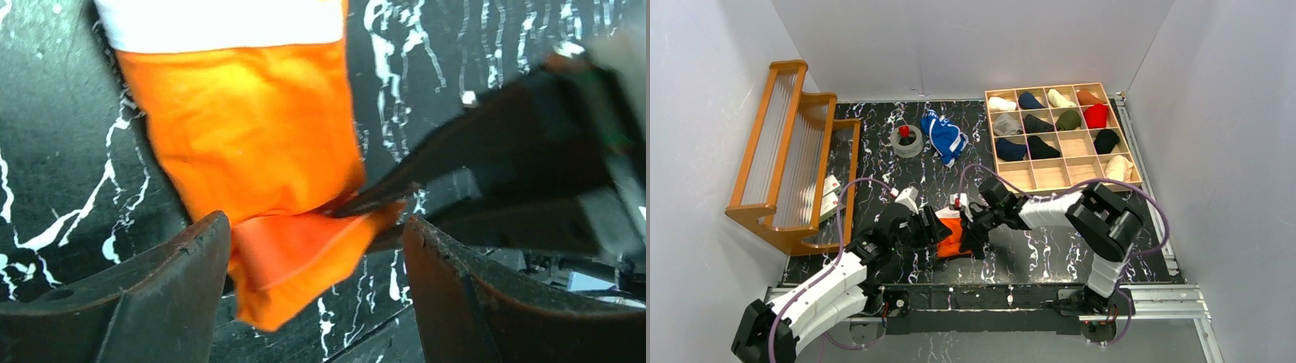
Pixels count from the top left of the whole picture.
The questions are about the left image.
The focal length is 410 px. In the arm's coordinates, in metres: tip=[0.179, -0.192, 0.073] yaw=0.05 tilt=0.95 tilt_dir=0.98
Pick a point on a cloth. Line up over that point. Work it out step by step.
Cloth: pixel (241, 123)
Going straight down, the gripper lands at: (258, 202)
Gap right in the image: about -0.007 m
Gap up in the image: about 0.035 m
Image right, in the arm's axes = (cos(yaw), sin(yaw)) = (cos(0.05), sin(0.05)) = (0.999, 0.050)
Image up, in the arm's axes = (-sin(yaw), cos(yaw)) = (-0.050, 0.999)
Move = gap right * image right + gap up * image up = -0.007 * (0.999, 0.050) + 0.035 * (-0.050, 0.999) = (-0.009, 0.035) m
Goal = tip + move = (0.179, -0.192) + (-0.009, 0.035) = (0.170, -0.157) m
Distance to move = sqrt((-0.009)^2 + 0.035^2) = 0.036 m
Lined up before moving (within 0.02 m)? 0.036 >= 0.02, so no
